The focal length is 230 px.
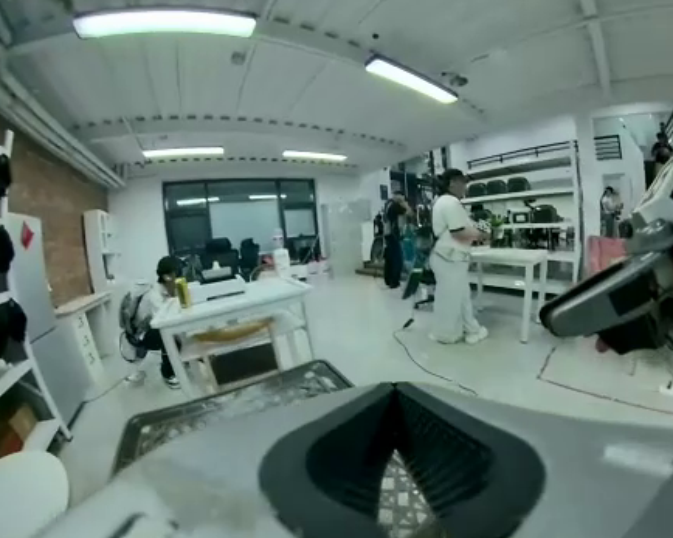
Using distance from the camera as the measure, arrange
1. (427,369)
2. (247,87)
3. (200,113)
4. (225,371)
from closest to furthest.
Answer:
(225,371)
(427,369)
(247,87)
(200,113)

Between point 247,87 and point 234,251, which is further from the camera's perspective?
point 234,251

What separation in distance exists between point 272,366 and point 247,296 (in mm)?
390

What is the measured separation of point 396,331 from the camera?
7.631ft

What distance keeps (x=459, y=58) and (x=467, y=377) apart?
302.9cm

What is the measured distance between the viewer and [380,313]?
2874mm

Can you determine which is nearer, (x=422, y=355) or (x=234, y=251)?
(x=422, y=355)

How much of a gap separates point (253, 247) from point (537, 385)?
191.21 inches

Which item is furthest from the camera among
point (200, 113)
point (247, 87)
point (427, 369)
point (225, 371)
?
point (200, 113)

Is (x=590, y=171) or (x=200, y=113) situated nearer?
(x=590, y=171)

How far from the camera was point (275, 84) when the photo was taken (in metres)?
2.33

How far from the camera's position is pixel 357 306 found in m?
3.31

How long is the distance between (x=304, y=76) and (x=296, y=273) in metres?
3.88

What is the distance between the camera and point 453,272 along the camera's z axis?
5.638ft

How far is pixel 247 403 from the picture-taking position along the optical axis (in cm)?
58.4

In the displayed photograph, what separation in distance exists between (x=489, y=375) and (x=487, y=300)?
1.70 metres

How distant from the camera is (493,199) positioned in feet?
8.51

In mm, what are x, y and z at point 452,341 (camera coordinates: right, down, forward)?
(1006, 663, 1852)

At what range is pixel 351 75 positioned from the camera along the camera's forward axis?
2.19 meters

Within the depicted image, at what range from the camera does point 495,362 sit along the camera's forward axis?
143.3 cm

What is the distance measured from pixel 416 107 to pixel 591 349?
3.60 metres

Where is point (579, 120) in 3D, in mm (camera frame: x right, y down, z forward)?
(2927, -1938, 1630)

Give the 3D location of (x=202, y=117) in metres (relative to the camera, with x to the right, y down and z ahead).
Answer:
(-1.945, -2.061, 2.817)
